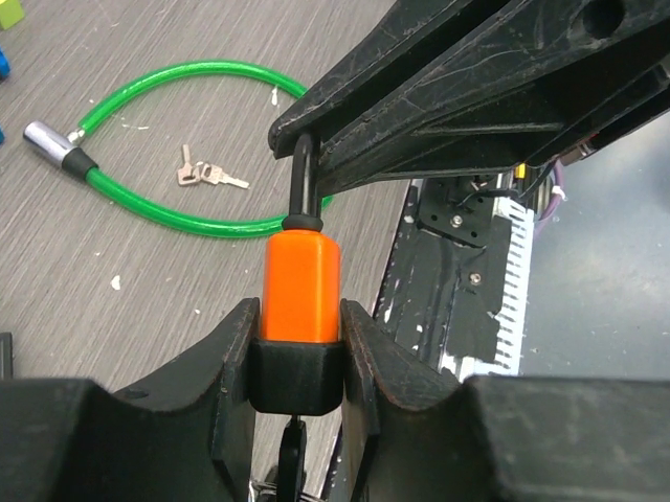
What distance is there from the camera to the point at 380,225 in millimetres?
406

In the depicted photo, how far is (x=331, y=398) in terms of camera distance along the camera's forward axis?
0.340 ft

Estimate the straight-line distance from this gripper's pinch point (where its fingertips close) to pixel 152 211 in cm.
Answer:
23.6

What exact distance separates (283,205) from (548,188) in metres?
0.28

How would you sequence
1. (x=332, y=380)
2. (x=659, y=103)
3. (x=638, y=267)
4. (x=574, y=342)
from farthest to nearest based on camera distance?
1. (x=638, y=267)
2. (x=574, y=342)
3. (x=659, y=103)
4. (x=332, y=380)

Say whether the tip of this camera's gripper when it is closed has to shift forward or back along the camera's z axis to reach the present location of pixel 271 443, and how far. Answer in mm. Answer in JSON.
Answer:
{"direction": "forward", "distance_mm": 158}

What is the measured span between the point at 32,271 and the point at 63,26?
244 millimetres

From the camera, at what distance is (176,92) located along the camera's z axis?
0.41 m

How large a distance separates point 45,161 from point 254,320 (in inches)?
12.61

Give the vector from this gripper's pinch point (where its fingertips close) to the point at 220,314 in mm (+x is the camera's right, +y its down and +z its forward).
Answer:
(-73, 29, 185)

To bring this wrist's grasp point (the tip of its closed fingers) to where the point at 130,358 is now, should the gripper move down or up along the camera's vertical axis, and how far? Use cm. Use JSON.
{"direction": "down", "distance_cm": 5.5}

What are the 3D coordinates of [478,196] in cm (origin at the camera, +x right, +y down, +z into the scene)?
(13.5, -5.2, 43.8)

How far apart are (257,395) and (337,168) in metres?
0.06

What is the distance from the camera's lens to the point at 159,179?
0.36 meters

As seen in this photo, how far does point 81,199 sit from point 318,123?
291mm

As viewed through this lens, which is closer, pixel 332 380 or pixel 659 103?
pixel 332 380

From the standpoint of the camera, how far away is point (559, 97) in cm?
12.5

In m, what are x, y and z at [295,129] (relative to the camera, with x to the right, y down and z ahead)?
(-0.011, -0.033, 0.122)

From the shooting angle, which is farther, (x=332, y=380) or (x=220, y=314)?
(x=220, y=314)

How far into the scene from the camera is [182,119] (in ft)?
1.29

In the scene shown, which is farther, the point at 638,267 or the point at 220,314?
the point at 638,267

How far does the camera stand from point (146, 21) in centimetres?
43.0

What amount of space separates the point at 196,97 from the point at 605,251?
0.42 metres

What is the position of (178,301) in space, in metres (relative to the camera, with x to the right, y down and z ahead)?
(-0.116, 0.038, 0.329)

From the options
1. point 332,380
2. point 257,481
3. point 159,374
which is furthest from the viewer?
point 257,481

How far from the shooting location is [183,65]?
0.41 metres

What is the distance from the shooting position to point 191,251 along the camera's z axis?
34.7cm
